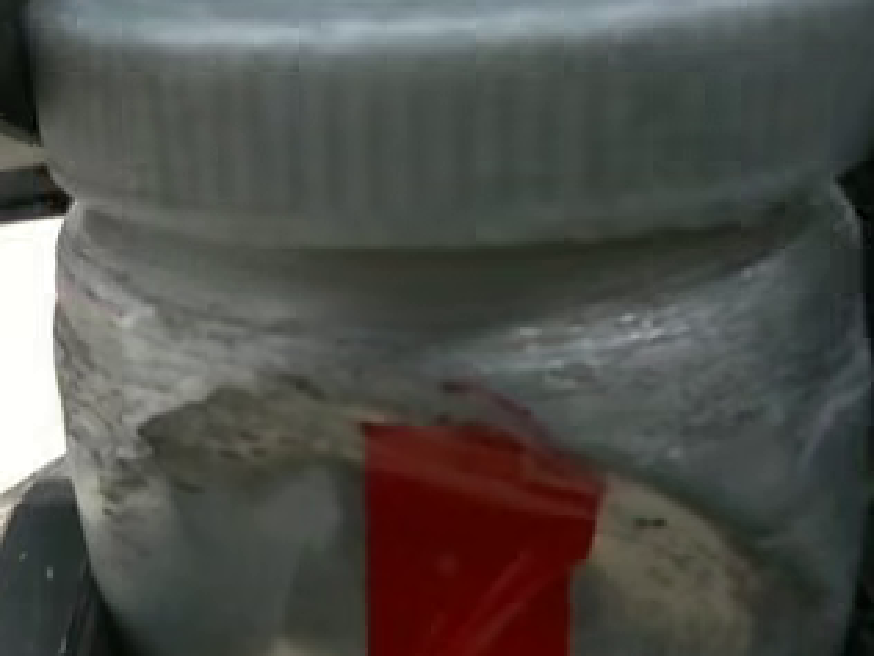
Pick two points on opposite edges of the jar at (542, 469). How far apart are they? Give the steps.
Real size ≈ 4.6 cm
Endpoints: (73, 469), (867, 469)
Size in the image = 867 − 73 = 794 px
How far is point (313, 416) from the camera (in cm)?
5.6
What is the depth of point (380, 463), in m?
0.056
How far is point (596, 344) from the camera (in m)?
0.055
